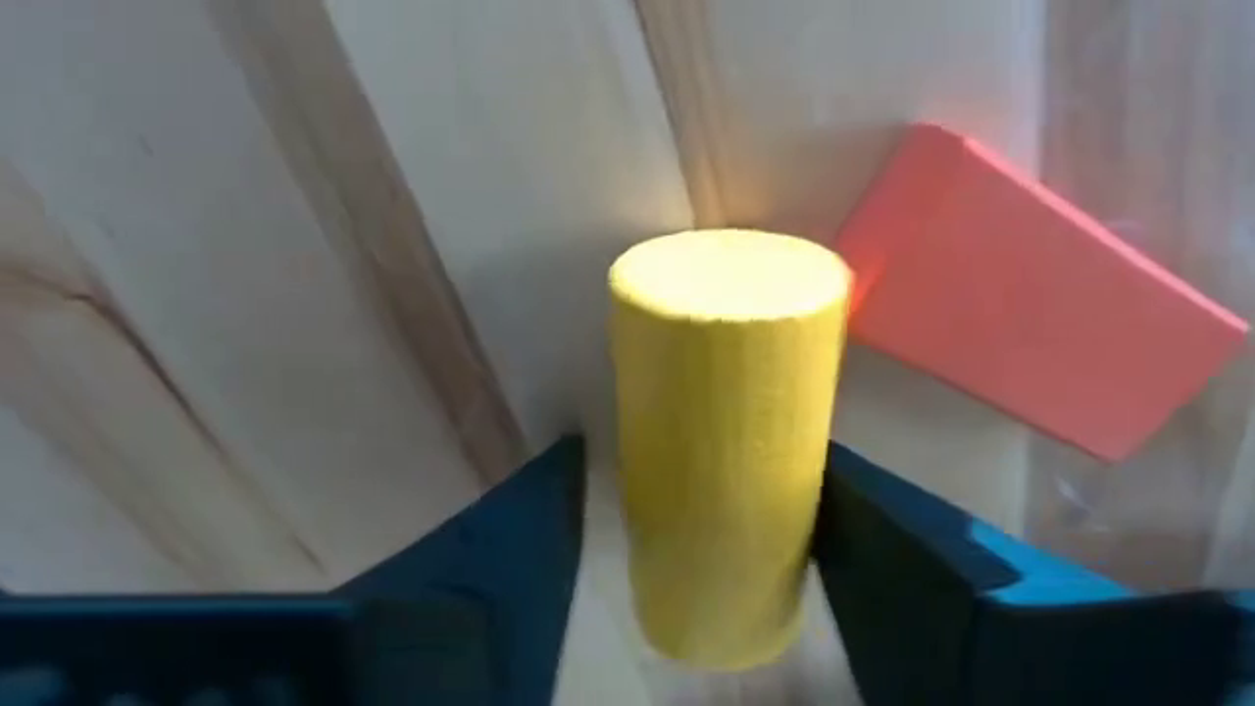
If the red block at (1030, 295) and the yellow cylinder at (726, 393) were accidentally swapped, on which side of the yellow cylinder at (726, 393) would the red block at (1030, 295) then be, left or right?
left
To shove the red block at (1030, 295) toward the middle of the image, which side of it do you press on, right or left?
right
